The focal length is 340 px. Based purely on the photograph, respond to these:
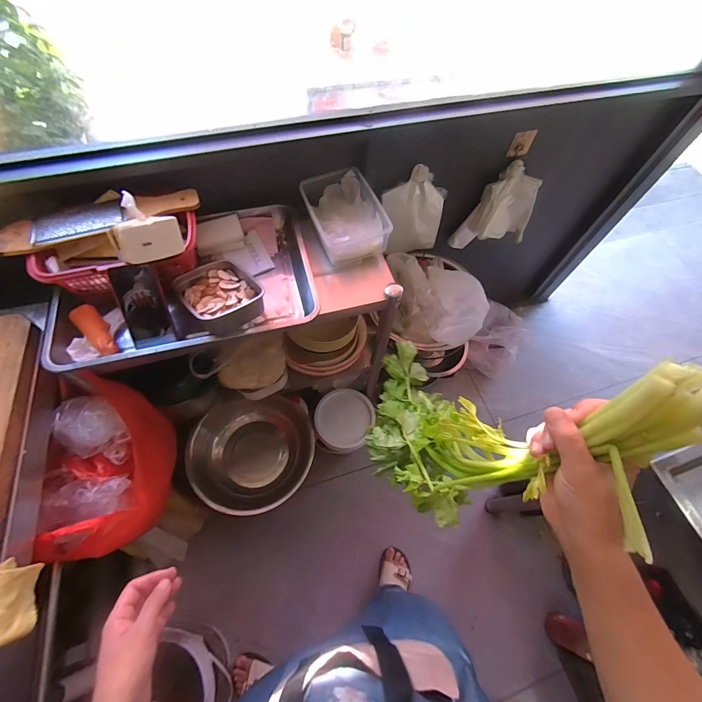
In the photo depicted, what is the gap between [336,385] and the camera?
126.0cm

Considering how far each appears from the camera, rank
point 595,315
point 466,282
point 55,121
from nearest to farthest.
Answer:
point 466,282
point 55,121
point 595,315

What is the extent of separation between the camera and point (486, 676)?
100.7 centimetres

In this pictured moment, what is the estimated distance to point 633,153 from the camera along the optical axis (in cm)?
104.4

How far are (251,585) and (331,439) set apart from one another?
0.549m

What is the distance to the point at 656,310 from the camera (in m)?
1.689

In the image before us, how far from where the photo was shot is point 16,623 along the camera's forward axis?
46.8 centimetres

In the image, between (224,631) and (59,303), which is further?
(224,631)

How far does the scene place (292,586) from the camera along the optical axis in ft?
3.814

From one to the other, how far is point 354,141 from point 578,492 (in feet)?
3.166

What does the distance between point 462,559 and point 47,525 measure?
3.690 ft

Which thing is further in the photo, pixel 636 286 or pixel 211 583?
pixel 636 286

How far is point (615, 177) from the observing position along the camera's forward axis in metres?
1.114

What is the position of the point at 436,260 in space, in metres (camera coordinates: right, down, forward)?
(0.265, -0.282, 1.039)

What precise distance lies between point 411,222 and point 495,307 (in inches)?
25.27

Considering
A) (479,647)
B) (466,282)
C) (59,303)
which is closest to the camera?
(59,303)

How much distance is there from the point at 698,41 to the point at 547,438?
4.114 feet

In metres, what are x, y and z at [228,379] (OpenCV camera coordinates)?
(-0.308, 0.071, 0.852)

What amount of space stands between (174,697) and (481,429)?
968 mm

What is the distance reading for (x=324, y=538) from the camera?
1.223 metres

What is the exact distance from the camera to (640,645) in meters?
0.253

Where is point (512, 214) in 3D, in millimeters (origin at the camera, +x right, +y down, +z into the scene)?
(484, -412, 1009)

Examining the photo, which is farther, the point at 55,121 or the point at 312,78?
the point at 312,78
